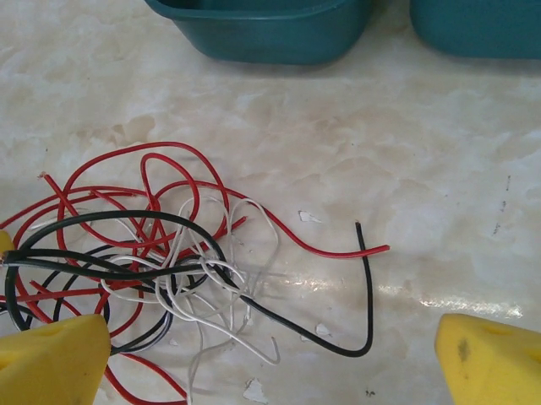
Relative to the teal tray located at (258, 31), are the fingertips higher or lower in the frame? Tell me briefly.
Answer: The fingertips are lower in the frame.
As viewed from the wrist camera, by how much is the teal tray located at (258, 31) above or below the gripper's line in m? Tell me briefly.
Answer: Should be 0.081 meters up.
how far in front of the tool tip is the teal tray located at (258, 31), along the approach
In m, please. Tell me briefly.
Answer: Looks like 0.159 meters.
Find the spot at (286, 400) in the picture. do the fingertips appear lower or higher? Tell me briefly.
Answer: The fingertips are higher in the picture.
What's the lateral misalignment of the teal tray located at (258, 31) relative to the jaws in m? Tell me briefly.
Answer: Roughly 0.008 meters left for the teal tray located at (258, 31).
